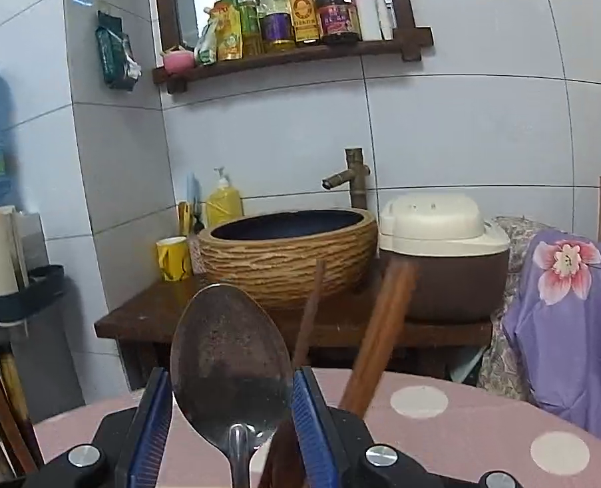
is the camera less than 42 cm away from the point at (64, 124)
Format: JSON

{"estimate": false}

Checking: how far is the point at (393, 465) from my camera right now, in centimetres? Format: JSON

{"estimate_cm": 7.6}

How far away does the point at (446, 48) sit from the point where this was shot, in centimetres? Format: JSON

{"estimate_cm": 96.1}

